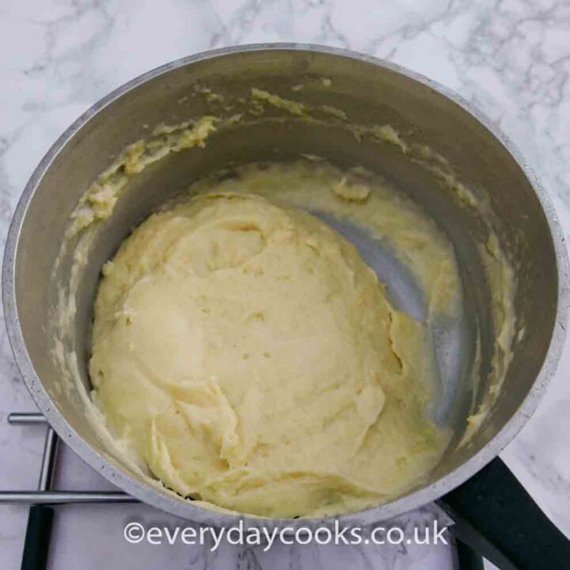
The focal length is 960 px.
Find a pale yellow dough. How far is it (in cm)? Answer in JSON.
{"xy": [261, 360], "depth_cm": 32.8}
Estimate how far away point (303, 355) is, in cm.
33.1
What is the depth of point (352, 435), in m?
0.32
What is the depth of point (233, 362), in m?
0.33
